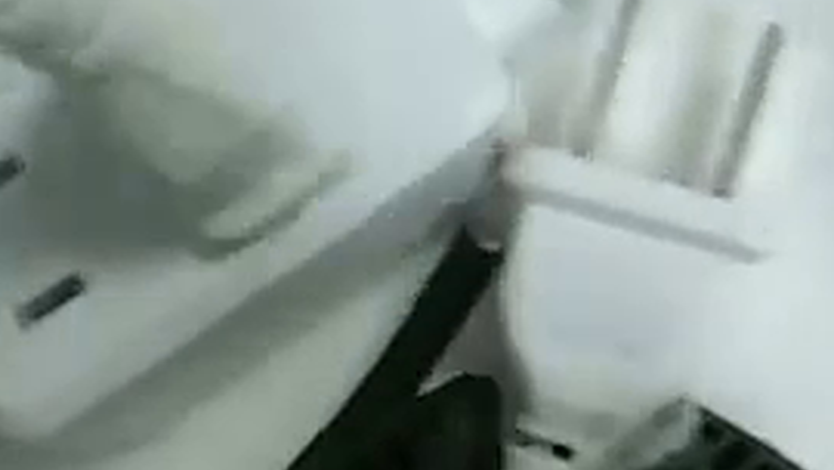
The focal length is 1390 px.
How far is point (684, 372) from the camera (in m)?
0.12
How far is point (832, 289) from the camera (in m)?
0.12
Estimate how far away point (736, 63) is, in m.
0.12
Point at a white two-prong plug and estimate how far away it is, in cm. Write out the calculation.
Location: (637, 233)
Opposite edges: (504, 298), (723, 318)
Size in pixels = √((723 - 504)² + (318 - 298)²) = 220 px
Real size ≈ 1.9 cm
Depth = focal length · real size / size in pixels = 1390 · 1.9 / 220 = 12.0 cm
